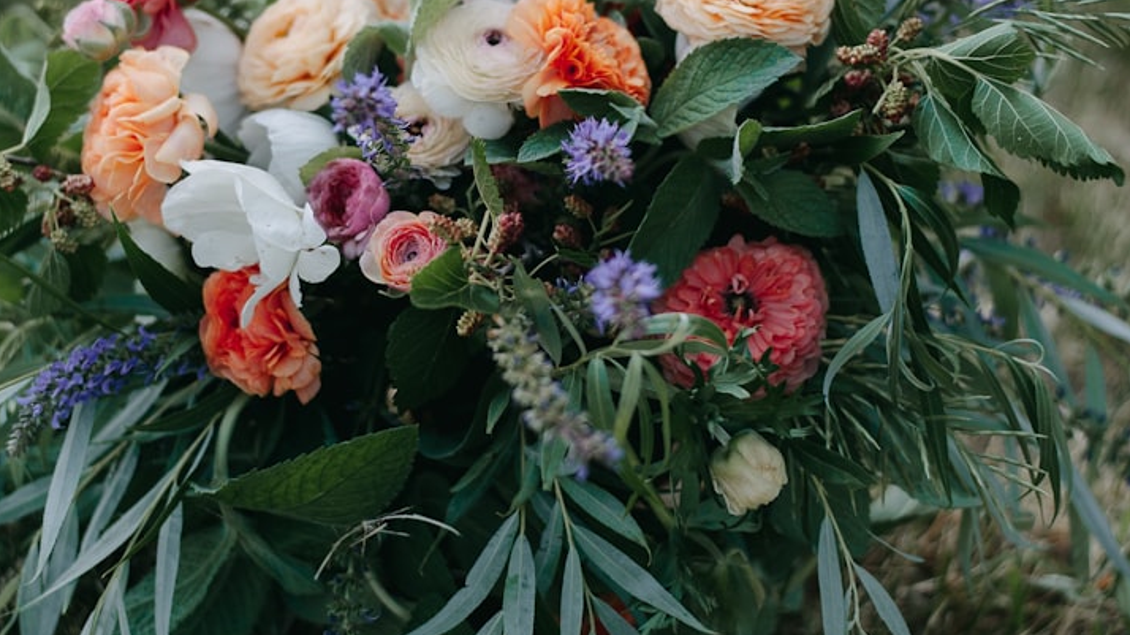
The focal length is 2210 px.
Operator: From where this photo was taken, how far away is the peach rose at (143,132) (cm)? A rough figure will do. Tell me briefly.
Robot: 81 cm.
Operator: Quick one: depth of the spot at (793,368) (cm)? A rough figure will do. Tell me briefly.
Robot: About 81 cm.
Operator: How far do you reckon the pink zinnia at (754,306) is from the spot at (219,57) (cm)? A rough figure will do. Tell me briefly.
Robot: Roughly 23 cm in a straight line.
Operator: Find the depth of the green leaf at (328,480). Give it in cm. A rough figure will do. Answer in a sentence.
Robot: The depth is 78 cm.
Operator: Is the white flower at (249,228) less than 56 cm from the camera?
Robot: No.
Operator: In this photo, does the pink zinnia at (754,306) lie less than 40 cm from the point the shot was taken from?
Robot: No.
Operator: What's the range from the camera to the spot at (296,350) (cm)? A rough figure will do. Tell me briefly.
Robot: 81 cm or so.
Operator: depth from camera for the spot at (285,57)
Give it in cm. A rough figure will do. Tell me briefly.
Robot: Approximately 84 cm.
